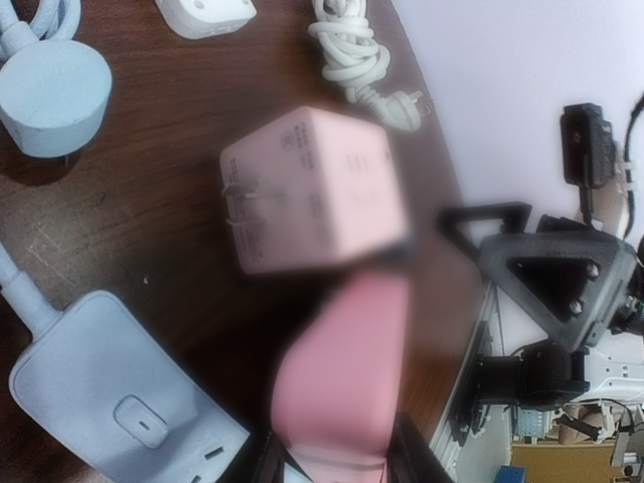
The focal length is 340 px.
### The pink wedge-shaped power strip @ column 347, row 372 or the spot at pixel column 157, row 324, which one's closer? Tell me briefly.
The pink wedge-shaped power strip @ column 347, row 372, it seems.

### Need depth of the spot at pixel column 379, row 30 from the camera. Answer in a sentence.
I'd estimate 34 centimetres.

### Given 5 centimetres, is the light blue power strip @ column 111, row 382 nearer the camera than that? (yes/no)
no

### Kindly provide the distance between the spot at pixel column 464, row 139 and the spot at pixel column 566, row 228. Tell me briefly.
~34 centimetres

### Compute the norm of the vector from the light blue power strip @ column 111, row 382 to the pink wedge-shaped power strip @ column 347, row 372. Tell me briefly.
7 centimetres or so.

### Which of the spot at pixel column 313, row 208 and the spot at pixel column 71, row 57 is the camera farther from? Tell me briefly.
the spot at pixel column 313, row 208

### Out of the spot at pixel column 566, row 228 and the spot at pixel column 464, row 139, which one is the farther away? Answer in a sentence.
It's the spot at pixel column 464, row 139.

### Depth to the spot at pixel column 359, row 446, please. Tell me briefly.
Looks like 7 centimetres.

